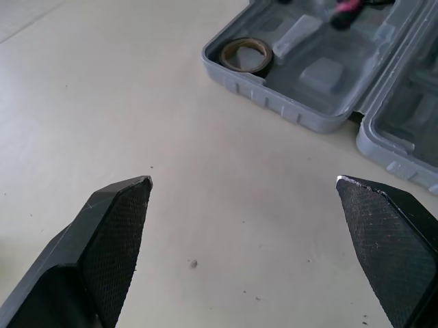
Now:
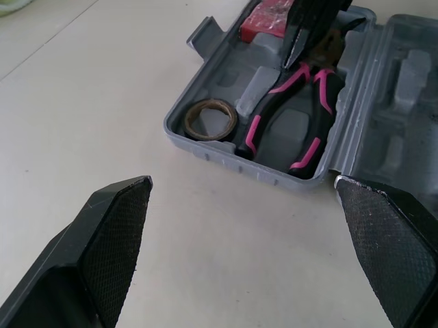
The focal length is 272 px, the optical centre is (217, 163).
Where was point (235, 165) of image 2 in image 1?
[263, 96]
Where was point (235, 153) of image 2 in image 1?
[264, 85]
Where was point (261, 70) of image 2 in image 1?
[303, 18]
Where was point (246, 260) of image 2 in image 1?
[257, 180]
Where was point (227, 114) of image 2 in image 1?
[263, 54]
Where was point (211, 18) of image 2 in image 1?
out of view
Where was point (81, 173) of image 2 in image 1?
[120, 89]
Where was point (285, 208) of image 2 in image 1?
[303, 143]
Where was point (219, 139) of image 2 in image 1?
[251, 72]
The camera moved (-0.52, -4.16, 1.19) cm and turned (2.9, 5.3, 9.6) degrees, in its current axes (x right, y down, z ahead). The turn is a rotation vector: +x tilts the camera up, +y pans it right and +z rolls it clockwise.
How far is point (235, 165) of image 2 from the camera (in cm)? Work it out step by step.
In image 1: (263, 96)
Lens distortion: small
Without the rotation = (263, 96) rotated by (-2.9, -5.3, -9.6) degrees = (227, 106)
Shift in y = 106 - 165 = -59 px
Pixels from centre = 106 - 163 = -57 px
Depth = (focal length * move down - pixels from centre * move ahead) / shift = (272 * (-4.16) - (-57) * 1.19) / (-59) = (-1131.52 - (-67.83)) / (-59) = -1063.69 / (-59) = 18.0 cm
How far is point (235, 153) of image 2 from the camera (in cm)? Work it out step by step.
In image 1: (264, 85)
Lens distortion: small
Without the rotation = (264, 85) rotated by (-2.9, -5.3, -9.6) degrees = (226, 96)
Shift in y = 96 - 153 = -57 px
Pixels from centre = 96 - 163 = -67 px
Depth = (focal length * move down - pixels from centre * move ahead) / shift = (272 * (-4.16) - (-67) * 1.19) / (-57) = (-1131.52 - (-79.73)) / (-57) = -1051.79 / (-57) = 18.5 cm
